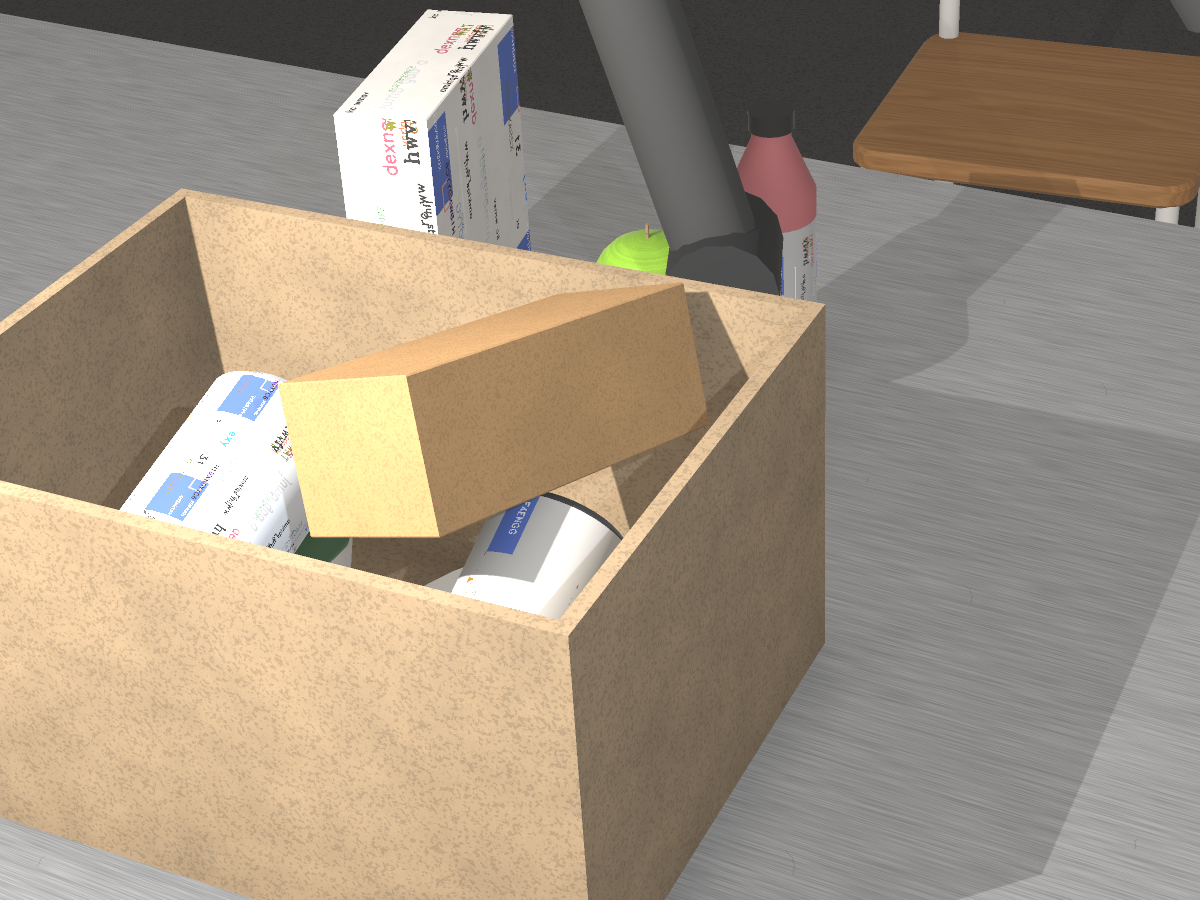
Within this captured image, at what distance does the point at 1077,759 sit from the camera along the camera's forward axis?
1182 mm

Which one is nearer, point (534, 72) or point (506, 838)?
point (506, 838)

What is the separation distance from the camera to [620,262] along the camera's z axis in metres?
1.53

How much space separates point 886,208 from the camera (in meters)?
1.73

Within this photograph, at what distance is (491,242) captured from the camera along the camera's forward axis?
1.55 meters

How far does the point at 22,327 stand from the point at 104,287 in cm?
7.1

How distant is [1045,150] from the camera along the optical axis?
285.9cm

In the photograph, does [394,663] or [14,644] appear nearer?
[394,663]

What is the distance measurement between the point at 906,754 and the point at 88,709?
0.42 metres

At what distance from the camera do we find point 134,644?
1.06m

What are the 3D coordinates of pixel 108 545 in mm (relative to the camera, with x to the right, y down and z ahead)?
(-226, 44, 1034)

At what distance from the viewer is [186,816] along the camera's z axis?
3.660 ft

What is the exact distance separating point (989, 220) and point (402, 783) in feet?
2.75

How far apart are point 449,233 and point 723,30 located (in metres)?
3.07

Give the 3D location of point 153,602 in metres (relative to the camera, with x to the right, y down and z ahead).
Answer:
(-0.207, 0.071, 1.041)

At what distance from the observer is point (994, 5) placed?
14.656 ft
